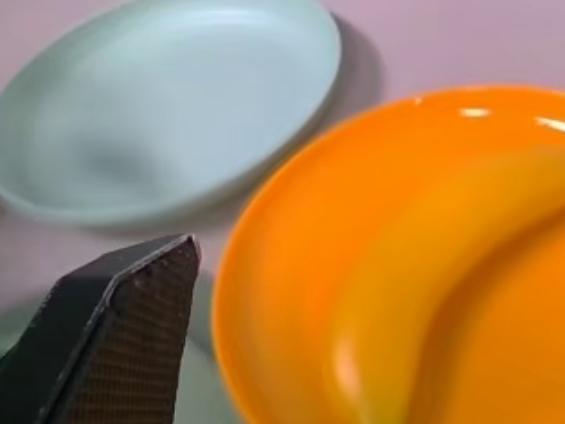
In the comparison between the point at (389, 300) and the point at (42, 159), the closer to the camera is the point at (389, 300).
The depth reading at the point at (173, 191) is 13.7 inches.
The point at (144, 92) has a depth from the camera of 16.4 inches.
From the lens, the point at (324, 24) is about 15.1 inches away.
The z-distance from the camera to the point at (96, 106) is 16.5 inches.
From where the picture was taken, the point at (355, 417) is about 9.3 inches away.
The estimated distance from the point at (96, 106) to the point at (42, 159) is 1.8 inches.
